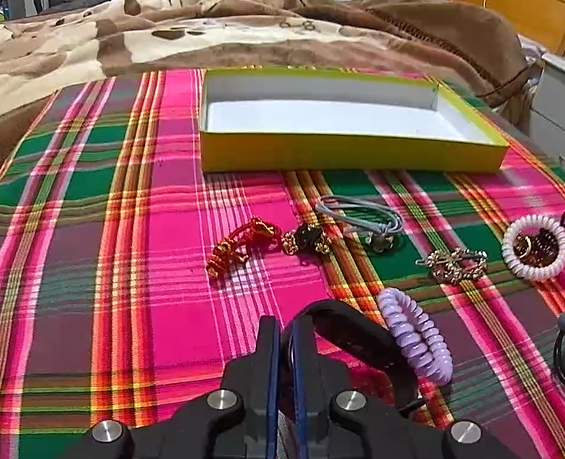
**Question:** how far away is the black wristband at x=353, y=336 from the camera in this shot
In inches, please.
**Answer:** 5.6 inches.

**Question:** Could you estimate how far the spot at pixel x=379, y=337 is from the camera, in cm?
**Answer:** Approximately 13.9 centimeters.

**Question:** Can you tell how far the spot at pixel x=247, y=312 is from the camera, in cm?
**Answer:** About 18.3 centimeters from the camera.

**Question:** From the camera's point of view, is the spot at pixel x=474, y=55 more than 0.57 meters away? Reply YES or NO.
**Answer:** YES

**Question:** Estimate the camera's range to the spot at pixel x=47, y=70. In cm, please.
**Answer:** It's 58.6 centimeters away.

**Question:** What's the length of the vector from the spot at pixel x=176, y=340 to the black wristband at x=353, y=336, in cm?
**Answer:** roughly 8.4 centimeters

